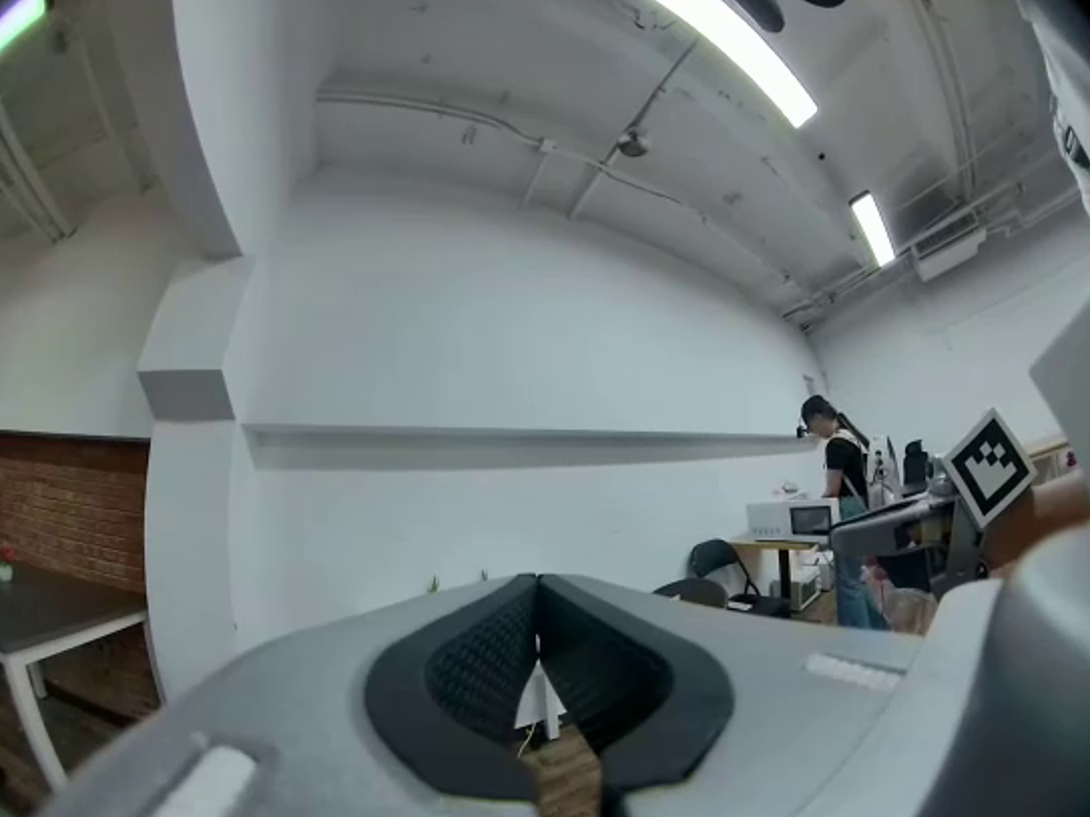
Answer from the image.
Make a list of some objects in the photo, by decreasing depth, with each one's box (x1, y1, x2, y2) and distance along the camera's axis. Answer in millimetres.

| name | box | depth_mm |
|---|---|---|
| black folding chair | [689, 540, 791, 618] | 1709 |
| white microwave | [747, 498, 841, 544] | 1584 |
| black folding chair | [652, 578, 729, 608] | 1396 |

